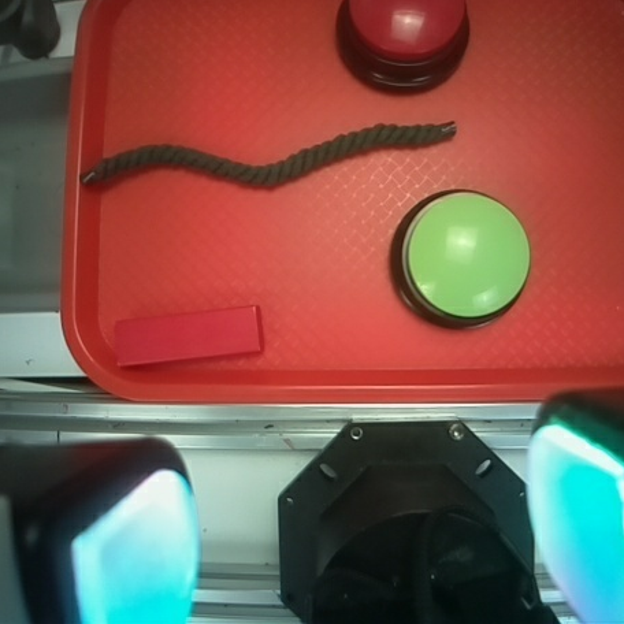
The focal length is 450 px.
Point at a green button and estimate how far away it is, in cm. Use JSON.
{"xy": [465, 257], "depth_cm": 25.8}
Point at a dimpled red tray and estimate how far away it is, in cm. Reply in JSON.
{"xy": [594, 132], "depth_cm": 29.5}
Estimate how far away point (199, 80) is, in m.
0.294
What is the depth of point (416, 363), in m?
0.291
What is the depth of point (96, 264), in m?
0.289
